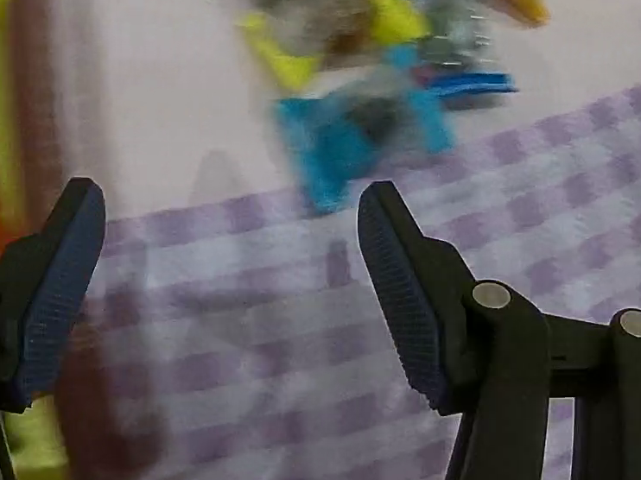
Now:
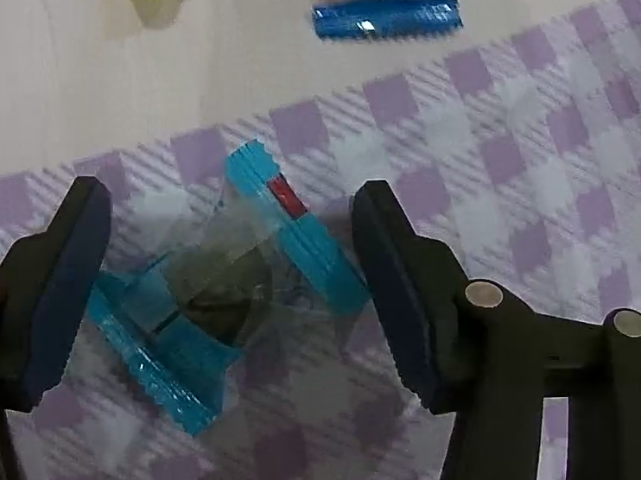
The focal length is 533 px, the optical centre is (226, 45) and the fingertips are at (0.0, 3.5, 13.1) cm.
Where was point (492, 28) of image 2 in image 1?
[527, 115]
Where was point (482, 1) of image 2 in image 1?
[521, 94]
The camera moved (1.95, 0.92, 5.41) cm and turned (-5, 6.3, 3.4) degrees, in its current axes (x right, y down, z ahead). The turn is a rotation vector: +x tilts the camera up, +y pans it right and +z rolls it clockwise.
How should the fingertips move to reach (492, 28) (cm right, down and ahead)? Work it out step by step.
Match in image 1: (527, 115)
Lens distortion: too large to triangulate
Estimated depth ~ 14.0 cm
Right of the camera ~ 7.7 cm
Down from the camera ~ -0.5 cm
Offset = (right, down, depth) - fingertips = (7.7, -0.5, 14.0) - (0.0, 3.5, 13.1) = (7.7, -4.0, 0.9) cm
Between the fingers? no
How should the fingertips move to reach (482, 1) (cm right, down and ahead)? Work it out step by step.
Match in image 1: (521, 94)
Lens distortion: too large to triangulate
Estimated depth ~ 14.3 cm
Right of the camera ~ 7.5 cm
Down from the camera ~ -1.3 cm
Offset = (right, down, depth) - fingertips = (7.5, -1.3, 14.3) - (0.0, 3.5, 13.1) = (7.5, -4.8, 1.2) cm
Between the fingers? no
